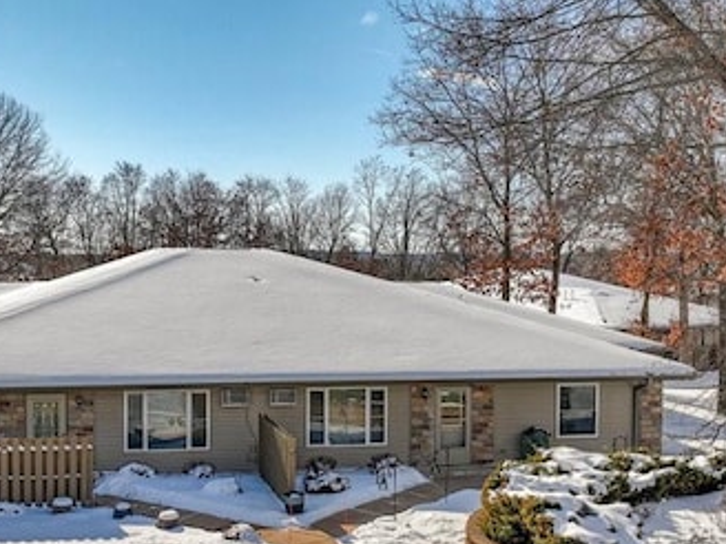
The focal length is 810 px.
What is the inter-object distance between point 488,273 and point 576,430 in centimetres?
1641

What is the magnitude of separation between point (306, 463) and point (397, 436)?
1863 millimetres

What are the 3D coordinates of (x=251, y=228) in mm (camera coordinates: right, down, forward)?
(-7724, -2944, 54816)

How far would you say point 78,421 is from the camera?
1363 cm

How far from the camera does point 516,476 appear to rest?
960 cm

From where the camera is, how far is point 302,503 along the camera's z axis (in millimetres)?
11947

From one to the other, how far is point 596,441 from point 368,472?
4.93m

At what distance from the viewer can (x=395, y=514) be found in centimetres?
1196

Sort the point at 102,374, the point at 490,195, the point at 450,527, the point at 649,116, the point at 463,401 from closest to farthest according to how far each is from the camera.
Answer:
the point at 450,527 < the point at 102,374 < the point at 463,401 < the point at 649,116 < the point at 490,195

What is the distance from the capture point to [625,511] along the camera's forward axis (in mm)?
8995

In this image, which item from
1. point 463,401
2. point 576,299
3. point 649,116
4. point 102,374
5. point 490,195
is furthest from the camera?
point 576,299

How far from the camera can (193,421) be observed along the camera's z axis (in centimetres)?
1430

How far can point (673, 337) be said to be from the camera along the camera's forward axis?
957 inches

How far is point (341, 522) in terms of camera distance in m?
11.5

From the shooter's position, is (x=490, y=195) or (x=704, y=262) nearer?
(x=704, y=262)

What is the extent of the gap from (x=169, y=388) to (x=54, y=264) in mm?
37274

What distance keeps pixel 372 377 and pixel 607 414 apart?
5.35 m

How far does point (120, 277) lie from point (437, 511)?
10031 mm

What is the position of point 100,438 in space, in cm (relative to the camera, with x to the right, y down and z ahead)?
(-467, 298, 1378)

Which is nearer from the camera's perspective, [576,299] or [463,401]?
[463,401]

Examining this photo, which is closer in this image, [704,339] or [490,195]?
[490,195]

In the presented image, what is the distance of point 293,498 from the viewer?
469 inches

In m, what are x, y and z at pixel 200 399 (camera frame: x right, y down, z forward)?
(-2.97, 2.32, 14.35)
